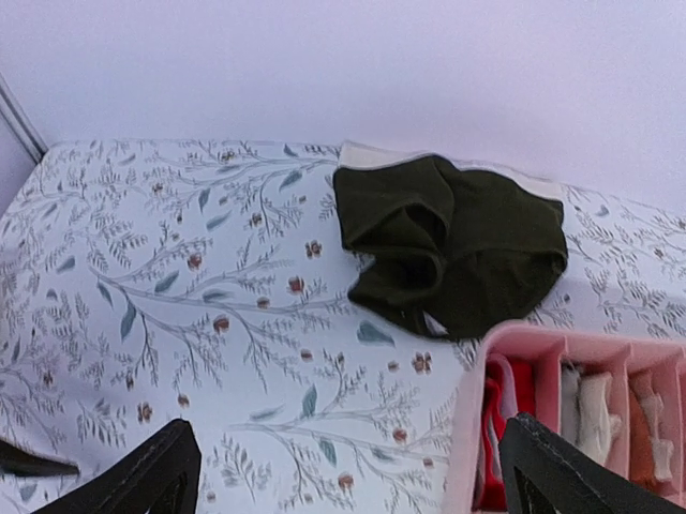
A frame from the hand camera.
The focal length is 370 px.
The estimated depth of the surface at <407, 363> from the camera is 27.9 centimetres.
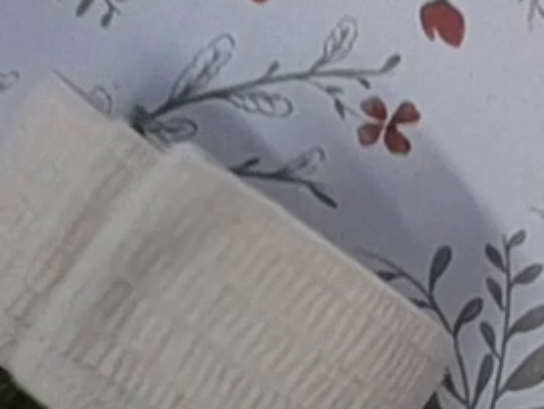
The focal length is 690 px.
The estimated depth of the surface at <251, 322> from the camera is 9.0 centimetres.
